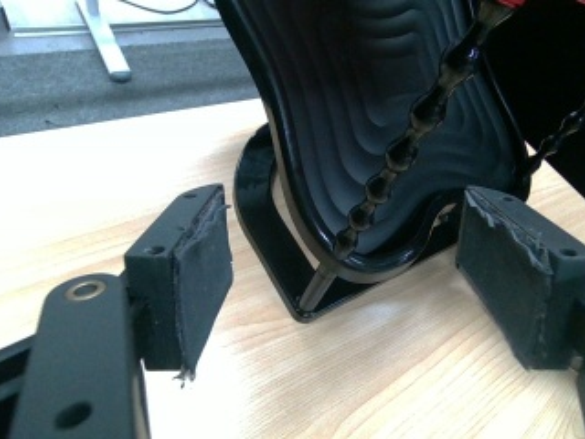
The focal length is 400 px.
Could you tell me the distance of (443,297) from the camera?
1.352 feet

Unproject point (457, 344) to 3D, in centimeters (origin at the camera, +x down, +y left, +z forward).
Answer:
(12.4, -16.5, 38.2)

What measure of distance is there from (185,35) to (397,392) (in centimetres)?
169.0

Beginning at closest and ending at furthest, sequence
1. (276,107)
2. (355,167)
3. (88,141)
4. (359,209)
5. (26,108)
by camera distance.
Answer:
1. (359,209)
2. (276,107)
3. (355,167)
4. (88,141)
5. (26,108)

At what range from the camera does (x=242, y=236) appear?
39.7 cm

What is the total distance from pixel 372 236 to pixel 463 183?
126mm

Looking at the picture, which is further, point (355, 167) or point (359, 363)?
point (359, 363)

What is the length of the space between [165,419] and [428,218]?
9.93 inches

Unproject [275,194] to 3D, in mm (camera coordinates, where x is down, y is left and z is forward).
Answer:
(-27, 18, 432)

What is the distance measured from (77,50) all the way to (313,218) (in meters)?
1.507

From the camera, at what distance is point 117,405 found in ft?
0.165

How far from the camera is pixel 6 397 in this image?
2.45 inches

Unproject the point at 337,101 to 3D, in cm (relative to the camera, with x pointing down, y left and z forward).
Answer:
(-9.4, -3.6, 31.4)

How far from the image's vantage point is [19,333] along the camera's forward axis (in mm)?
303

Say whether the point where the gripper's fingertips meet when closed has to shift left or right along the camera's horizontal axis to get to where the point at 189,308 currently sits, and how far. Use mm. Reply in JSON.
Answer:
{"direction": "left", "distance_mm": 33}

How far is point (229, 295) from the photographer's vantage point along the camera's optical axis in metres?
0.358

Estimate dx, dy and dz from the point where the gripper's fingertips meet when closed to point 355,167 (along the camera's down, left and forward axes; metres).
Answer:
(-0.036, -0.038, 0.203)

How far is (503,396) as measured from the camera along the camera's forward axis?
0.362m

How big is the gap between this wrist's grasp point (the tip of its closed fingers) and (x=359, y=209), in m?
0.137

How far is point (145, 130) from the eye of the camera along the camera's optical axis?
1.463 feet

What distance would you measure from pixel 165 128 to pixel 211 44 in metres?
1.385

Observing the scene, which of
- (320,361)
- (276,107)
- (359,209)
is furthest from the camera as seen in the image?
(320,361)

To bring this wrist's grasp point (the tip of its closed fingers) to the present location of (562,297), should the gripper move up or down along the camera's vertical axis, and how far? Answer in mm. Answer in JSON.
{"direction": "down", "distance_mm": 19}

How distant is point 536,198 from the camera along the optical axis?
55.4cm

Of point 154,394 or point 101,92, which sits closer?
point 154,394

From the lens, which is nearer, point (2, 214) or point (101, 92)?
point (2, 214)

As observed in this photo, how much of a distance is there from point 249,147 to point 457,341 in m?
0.303
